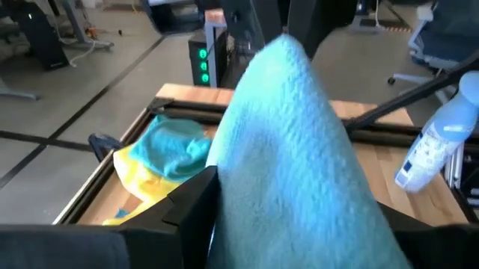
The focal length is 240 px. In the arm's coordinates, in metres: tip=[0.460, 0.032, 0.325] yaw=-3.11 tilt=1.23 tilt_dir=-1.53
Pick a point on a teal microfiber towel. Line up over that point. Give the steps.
Teal microfiber towel: pixel (170, 149)
Where the gripper would land: (263, 178)
Offset right in the picture ≈ -0.170 m
Offset up in the picture ≈ 0.318 m
Picture right, in the arm's axes = (cos(yaw), sin(yaw)) = (cos(-3.11), sin(-3.11)) = (-1.000, -0.032)
Picture up, in the arm's axes = (-sin(yaw), cos(yaw)) = (0.032, -1.000)
Move = offset right × picture right + offset up × picture up = -0.170 × (-1.000, -0.032) + 0.318 × (0.032, -1.000) = (0.180, -0.313) m
New position = tip + move = (0.460, 0.032) + (0.180, -0.313) = (0.640, -0.281) m
Length of the move = √(0.180² + (-0.313)²) = 0.361 m
Lined up before the move (within 0.02 m)? 0.361 ≥ 0.02, so no
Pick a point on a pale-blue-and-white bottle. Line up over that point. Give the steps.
Pale-blue-and-white bottle: pixel (447, 129)
Where the gripper would land: (263, 178)
Offset right in the picture ≈ 0.326 m
Offset up in the picture ≈ 0.241 m
Picture right, in the arm's axes = (cos(yaw), sin(yaw)) = (cos(-3.11), sin(-3.11)) = (-1.000, -0.032)
Picture up, in the arm's axes = (-sin(yaw), cos(yaw)) = (0.032, -1.000)
Move = offset right × picture right + offset up × picture up = 0.326 × (-1.000, -0.032) + 0.241 × (0.032, -1.000) = (-0.318, -0.251) m
New position = tip + move = (0.460, 0.032) + (-0.318, -0.251) = (0.142, -0.219) m
Length of the move = √((-0.318)² + (-0.251)²) = 0.405 m
Lined up before the move (within 0.02 m)? 0.405 ≥ 0.02, so no
